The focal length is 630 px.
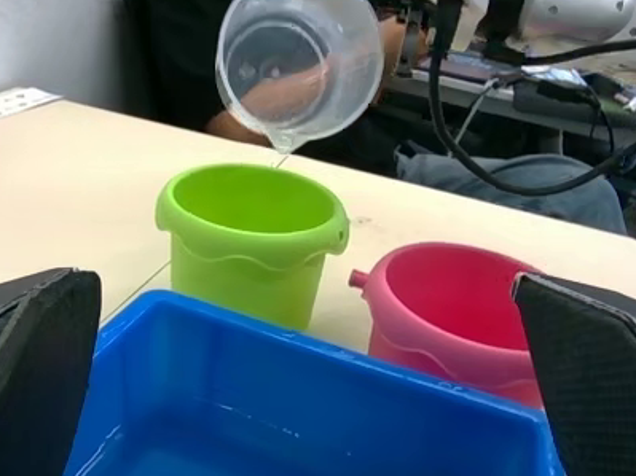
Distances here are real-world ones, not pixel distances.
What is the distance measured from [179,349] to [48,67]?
67.5 cm

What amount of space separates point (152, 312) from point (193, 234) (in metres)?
0.063

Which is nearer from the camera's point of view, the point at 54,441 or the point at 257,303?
the point at 54,441

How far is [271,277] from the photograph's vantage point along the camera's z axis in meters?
0.362

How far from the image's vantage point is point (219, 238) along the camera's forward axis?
34.6 cm

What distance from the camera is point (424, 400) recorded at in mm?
288

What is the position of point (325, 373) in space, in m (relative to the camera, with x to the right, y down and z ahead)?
(0.003, 0.065, 0.304)

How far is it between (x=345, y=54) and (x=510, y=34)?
0.097 meters

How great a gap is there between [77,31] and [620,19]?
0.748 metres

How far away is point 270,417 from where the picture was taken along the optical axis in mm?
321

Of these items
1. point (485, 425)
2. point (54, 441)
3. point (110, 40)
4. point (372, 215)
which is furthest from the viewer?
point (110, 40)

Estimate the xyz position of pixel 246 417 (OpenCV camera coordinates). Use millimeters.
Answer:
(-38, 94, 325)

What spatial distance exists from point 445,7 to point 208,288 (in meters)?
0.205

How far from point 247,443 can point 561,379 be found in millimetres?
260

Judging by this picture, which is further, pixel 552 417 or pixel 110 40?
pixel 110 40

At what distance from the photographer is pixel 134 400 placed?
0.302m

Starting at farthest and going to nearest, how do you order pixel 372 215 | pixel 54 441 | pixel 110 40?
pixel 110 40, pixel 372 215, pixel 54 441

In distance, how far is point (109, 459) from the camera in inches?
11.38

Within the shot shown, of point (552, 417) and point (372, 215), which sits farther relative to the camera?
point (372, 215)

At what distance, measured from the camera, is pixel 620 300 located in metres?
0.081

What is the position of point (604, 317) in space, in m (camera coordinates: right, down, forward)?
(0.034, 0.010, 0.076)

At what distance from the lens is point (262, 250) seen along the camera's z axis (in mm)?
349

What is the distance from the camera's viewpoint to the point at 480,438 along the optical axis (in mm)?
281
